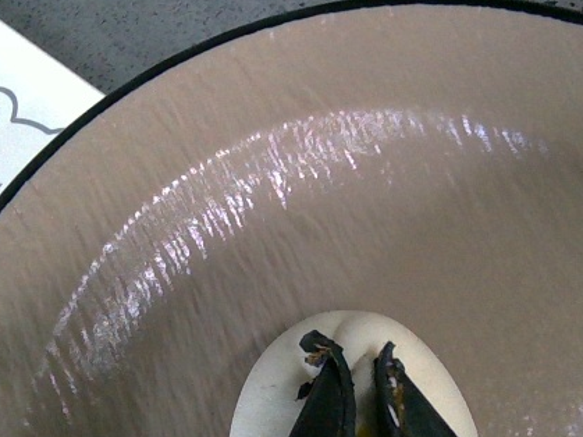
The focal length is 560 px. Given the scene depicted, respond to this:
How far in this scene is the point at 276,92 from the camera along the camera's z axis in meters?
0.16

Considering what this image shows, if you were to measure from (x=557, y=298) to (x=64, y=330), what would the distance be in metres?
0.12

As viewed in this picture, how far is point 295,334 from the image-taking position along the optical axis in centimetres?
10.5

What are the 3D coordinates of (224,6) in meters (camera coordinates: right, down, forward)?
(-0.029, -0.092, 0.251)

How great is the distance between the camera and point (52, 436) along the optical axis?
0.435 ft

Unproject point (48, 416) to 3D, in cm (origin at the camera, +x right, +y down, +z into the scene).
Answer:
(-6.0, 4.9, 13.5)

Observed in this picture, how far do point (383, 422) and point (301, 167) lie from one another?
9.1 centimetres

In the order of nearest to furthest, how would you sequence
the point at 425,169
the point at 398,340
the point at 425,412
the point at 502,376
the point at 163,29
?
the point at 425,412 → the point at 398,340 → the point at 502,376 → the point at 425,169 → the point at 163,29

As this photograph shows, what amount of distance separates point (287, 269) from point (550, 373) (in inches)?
2.74

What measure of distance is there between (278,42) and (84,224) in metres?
0.07

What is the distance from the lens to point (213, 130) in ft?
0.52

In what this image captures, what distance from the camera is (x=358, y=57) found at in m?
0.15

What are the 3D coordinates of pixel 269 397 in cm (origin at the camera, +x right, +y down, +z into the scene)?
(-0.4, 3.3, 10.0)

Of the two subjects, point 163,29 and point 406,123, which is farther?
point 163,29

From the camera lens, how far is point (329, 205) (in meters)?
0.15

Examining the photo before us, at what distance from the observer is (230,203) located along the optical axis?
15.7cm

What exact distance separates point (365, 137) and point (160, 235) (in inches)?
2.46

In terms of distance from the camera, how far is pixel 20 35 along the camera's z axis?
10.15 inches

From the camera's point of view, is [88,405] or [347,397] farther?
[88,405]

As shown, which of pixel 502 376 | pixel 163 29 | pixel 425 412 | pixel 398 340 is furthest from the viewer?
pixel 163 29

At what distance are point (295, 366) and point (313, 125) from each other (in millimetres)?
78

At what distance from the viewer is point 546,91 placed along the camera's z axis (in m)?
0.14

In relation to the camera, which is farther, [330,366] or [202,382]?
[202,382]
